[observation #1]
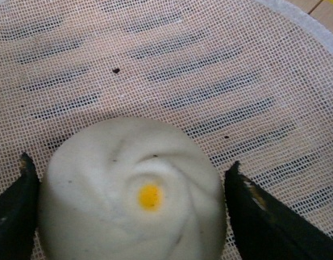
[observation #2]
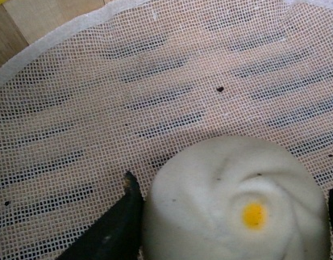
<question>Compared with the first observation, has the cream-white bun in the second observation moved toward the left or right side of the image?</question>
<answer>right</answer>
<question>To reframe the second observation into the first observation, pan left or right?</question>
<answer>right</answer>
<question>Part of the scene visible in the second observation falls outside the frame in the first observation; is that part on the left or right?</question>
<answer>left</answer>
